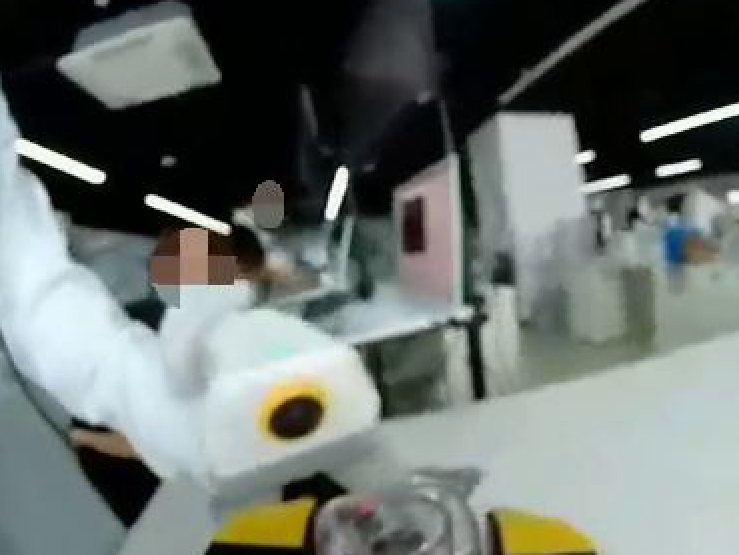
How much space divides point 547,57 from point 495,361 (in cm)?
269.6

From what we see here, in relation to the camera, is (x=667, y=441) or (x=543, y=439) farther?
(x=543, y=439)

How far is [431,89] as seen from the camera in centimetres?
50.7

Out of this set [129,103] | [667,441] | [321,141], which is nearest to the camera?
[667,441]

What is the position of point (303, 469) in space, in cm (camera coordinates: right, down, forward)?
(-2.9, 8.1, 16.6)

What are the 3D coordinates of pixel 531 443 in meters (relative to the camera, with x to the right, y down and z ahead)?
(0.187, 0.192, 0.441)

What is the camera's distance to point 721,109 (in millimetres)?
2704

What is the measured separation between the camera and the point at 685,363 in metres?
0.584

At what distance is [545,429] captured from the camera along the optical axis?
474mm

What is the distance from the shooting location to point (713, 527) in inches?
7.95

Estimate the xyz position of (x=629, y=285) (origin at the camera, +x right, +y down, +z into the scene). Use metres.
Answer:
(1.951, 0.029, 2.775)

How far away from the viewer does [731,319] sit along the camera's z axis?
1.736 meters

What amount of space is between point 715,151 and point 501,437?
4094mm

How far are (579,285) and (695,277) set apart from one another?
1.125 metres

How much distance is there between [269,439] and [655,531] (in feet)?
0.987

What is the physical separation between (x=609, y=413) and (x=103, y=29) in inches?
117.47

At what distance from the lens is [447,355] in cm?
204.2

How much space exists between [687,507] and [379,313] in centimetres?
58.9

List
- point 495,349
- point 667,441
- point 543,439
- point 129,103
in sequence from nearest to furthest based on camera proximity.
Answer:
point 667,441 → point 543,439 → point 495,349 → point 129,103

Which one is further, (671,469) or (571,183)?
(571,183)

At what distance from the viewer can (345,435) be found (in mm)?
166

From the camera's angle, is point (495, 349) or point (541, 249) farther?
point (541, 249)

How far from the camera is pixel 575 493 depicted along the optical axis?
31.8cm
